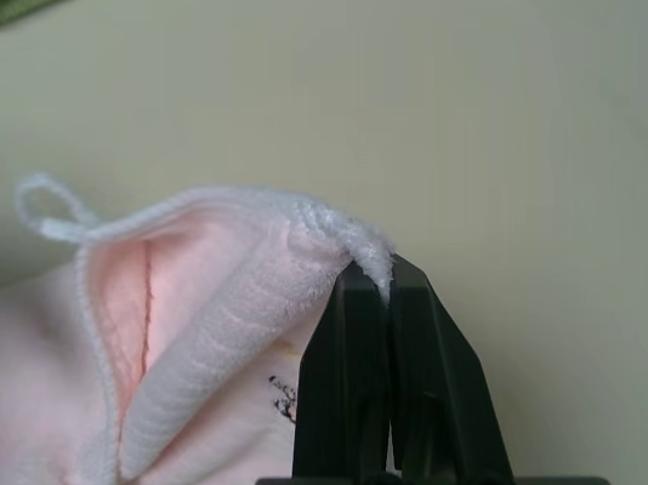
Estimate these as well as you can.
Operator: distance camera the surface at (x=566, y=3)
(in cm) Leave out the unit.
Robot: 33
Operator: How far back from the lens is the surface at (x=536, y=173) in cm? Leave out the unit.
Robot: 32
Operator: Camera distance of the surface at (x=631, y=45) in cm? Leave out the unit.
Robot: 33
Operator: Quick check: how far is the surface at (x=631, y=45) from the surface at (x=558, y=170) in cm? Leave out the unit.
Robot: 11
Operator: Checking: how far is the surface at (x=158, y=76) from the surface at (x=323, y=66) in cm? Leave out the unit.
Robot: 11
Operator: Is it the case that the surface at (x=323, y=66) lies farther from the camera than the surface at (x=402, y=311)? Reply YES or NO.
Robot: YES.
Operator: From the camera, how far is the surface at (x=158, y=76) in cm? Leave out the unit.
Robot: 32
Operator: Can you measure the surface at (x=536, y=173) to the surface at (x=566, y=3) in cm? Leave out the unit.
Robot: 13
